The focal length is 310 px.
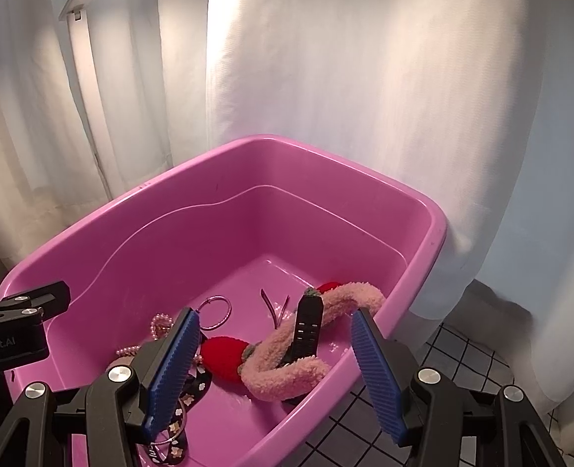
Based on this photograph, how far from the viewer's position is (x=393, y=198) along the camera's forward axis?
28.7 cm

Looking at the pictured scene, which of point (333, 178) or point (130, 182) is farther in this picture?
point (130, 182)

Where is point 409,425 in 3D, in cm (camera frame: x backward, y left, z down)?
(-6.1, -3.1, 4.8)

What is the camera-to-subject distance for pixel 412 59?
9.03 inches

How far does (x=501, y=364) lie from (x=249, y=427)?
1.138ft

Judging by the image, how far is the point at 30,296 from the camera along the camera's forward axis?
0.114 meters

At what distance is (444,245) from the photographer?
0.258m

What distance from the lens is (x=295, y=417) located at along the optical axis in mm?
130

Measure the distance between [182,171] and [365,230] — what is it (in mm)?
207

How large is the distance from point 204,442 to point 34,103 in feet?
1.753

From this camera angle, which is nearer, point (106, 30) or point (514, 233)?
point (514, 233)

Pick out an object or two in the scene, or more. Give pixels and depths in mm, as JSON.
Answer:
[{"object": "headband", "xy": [289, 367], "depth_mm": 206}]

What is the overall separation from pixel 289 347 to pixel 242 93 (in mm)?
293

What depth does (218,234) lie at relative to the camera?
1.259 feet

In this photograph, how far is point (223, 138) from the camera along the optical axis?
352 millimetres

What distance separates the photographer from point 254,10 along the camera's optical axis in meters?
0.252

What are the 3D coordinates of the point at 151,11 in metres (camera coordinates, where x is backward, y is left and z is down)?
(-0.386, 0.228, -0.389)

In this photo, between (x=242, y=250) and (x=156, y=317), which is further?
(x=242, y=250)
